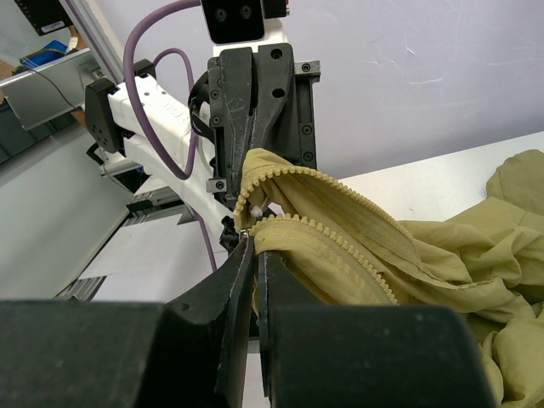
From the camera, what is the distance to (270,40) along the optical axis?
23.4 centimetres

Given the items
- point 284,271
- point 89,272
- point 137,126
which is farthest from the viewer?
point 89,272

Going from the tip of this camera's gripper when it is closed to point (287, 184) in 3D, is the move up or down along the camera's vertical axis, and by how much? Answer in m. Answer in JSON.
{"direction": "up", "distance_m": 0.028}

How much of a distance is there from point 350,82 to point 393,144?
16.2 cm

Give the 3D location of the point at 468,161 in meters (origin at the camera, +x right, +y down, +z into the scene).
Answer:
(0.365, -0.089, 0.614)

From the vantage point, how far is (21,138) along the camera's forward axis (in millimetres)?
2234

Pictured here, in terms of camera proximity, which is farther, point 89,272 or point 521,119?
point 89,272

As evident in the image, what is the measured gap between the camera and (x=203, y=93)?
0.303m

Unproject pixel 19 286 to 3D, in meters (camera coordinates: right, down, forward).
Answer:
(-1.566, 0.478, 2.042)

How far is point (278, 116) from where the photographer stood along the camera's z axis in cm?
19.6

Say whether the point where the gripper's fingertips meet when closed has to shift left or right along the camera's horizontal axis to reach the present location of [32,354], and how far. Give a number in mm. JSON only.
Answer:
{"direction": "left", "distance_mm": 16}

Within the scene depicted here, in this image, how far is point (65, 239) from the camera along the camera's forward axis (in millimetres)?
2377

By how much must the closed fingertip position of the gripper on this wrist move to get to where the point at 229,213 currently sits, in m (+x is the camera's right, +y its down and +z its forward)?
(-0.050, -0.010, 0.298)

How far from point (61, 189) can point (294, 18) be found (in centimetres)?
244.2

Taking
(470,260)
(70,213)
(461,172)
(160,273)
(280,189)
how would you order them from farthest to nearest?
(70,213)
(160,273)
(461,172)
(470,260)
(280,189)

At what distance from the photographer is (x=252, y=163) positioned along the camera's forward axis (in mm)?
162

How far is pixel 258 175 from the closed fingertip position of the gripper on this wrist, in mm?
32

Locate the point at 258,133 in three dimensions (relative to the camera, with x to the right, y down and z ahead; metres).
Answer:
(-0.007, -0.042, 0.185)

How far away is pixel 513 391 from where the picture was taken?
10.38 inches

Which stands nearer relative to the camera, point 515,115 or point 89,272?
point 515,115

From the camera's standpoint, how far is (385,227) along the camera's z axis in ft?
0.548

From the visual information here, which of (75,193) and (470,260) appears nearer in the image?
(470,260)

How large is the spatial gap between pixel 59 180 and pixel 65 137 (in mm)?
369

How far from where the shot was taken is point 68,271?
92.53 inches

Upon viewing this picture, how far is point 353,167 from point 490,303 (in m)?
0.502

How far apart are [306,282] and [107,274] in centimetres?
78.6

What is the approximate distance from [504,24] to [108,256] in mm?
978
